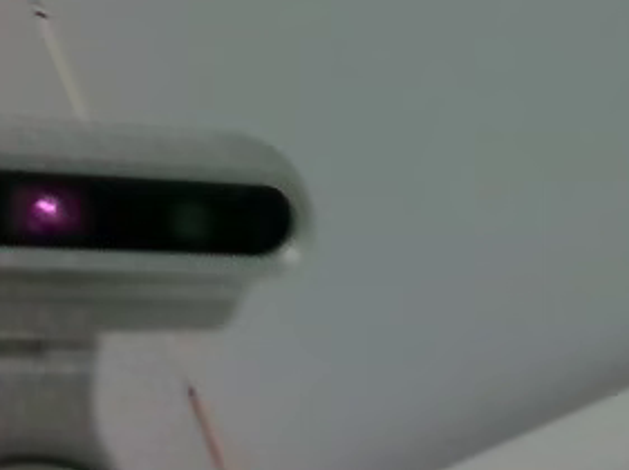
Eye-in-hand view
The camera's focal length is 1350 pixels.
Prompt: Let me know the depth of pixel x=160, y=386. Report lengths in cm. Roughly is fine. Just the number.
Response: 73

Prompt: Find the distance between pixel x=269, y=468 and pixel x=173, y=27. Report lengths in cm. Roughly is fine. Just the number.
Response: 24

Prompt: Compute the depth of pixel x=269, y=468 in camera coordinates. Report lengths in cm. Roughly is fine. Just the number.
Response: 76

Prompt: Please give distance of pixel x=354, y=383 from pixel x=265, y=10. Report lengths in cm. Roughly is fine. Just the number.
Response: 21

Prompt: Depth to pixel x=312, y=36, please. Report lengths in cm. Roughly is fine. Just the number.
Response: 73

